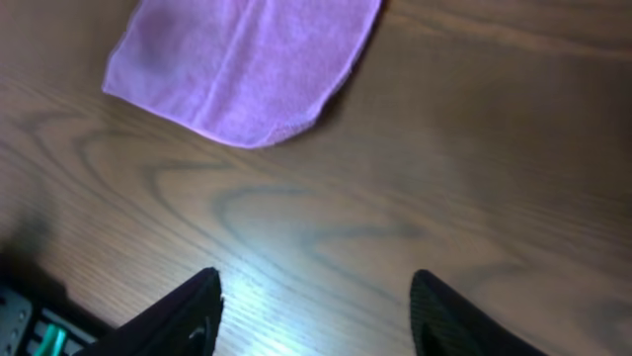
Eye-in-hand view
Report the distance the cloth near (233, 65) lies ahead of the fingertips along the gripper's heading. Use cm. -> around 29.1 centimeters
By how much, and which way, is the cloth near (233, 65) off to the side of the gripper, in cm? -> left by 8.8 centimeters
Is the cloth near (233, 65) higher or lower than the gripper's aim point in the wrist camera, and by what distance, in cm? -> up by 3.6 centimeters
